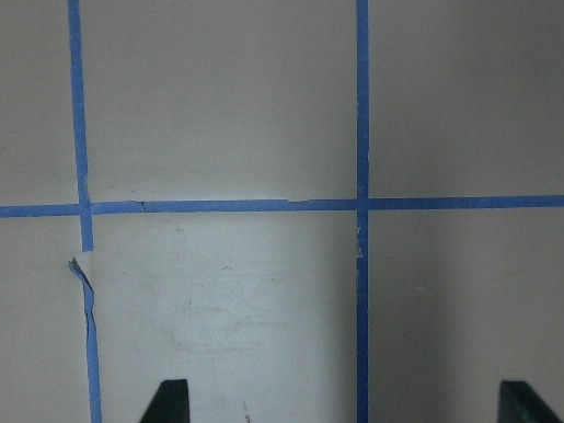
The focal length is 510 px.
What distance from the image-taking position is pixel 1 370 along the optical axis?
468 millimetres

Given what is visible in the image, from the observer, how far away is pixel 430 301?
44.0 centimetres

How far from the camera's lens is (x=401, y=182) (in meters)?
0.43

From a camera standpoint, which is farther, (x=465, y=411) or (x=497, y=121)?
(x=465, y=411)

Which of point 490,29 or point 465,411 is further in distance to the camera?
point 465,411

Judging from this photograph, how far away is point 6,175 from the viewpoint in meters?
0.45

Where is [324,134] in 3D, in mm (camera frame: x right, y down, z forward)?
(36, -66, 430)

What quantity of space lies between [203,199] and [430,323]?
22.6cm

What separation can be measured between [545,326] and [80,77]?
455mm

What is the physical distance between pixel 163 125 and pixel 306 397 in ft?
0.89

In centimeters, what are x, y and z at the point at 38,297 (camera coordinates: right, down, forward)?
(-21.5, 7.6, 45.9)

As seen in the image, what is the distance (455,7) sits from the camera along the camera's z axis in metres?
0.41

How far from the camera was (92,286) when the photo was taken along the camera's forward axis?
0.46 meters

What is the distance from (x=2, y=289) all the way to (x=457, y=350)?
0.41 metres

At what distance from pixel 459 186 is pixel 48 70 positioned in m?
0.36

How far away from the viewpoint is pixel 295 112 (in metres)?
0.43

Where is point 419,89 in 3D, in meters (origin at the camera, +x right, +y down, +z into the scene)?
(0.116, -0.102, 0.422)

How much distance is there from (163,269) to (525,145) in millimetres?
328

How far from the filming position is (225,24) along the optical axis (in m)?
0.42

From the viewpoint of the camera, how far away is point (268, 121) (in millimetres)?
431

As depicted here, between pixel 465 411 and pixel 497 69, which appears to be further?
pixel 465 411
